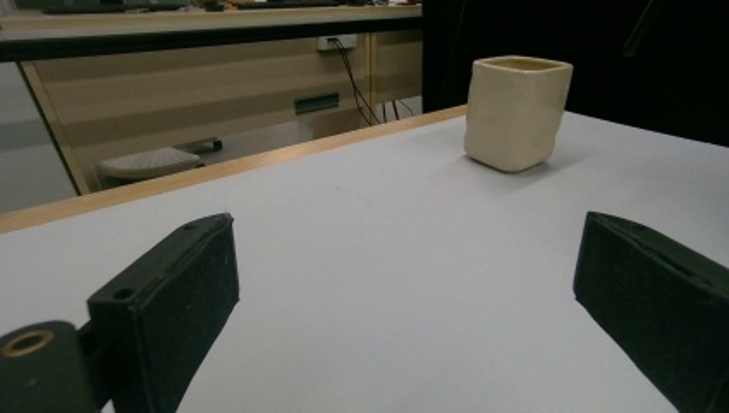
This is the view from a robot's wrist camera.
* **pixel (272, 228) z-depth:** 13 inches.
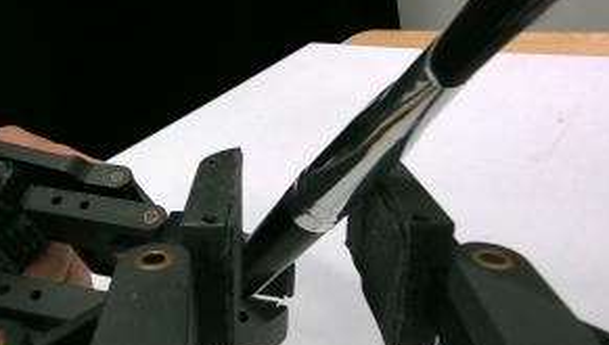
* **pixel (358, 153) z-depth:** 3 inches.
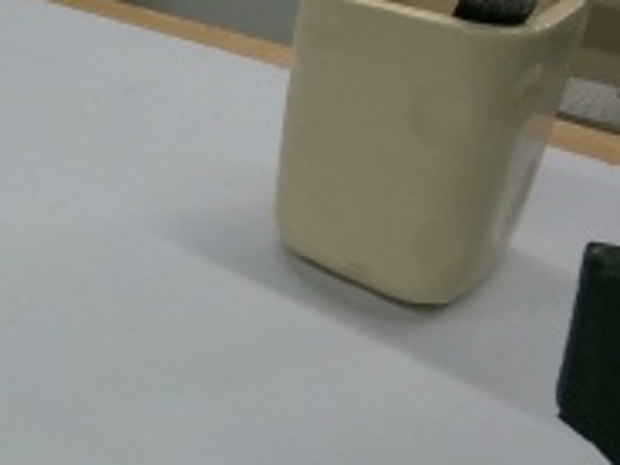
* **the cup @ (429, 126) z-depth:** 9 inches.
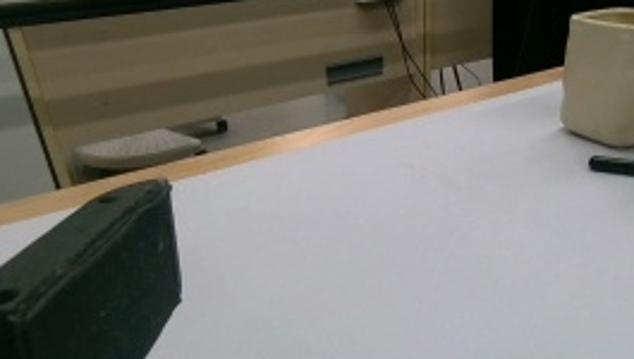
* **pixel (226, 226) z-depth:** 15 inches.
